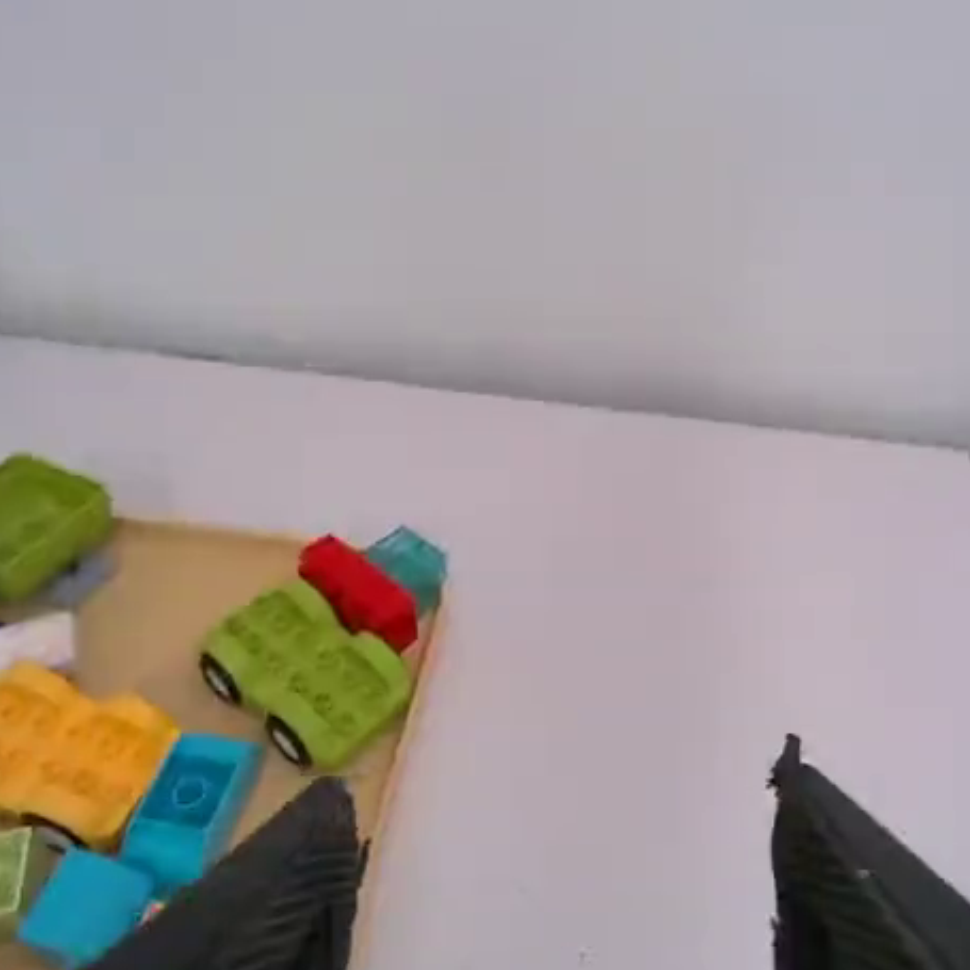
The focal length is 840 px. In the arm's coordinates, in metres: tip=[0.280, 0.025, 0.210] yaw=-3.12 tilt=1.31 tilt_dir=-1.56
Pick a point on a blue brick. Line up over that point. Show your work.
Blue brick: pixel (90, 902)
Going straight down, the gripper lands: below the picture
Error right in the picture ≈ -0.160 m
Error up in the picture ≈ 0.082 m
Picture right, in the arm's axes = (cos(yaw), sin(yaw)) = (cos(-3.12), sin(-3.12)) = (-1.000, -0.022)
Picture up, in the arm's axes = (-sin(yaw), cos(yaw)) = (0.022, -1.000)
Move = error right * picture right + error up * picture up = -0.160 * (-1.000, -0.022) + 0.082 * (0.022, -1.000) = (0.162, -0.078) m
Goal = tip + move = (0.280, 0.025) + (0.162, -0.078) = (0.442, -0.053) m
Length of the move = sqrt(0.162^2 + (-0.078)^2) = 0.180 m
Already lined up (within 0.02 m)? 0.180 >= 0.02, so no
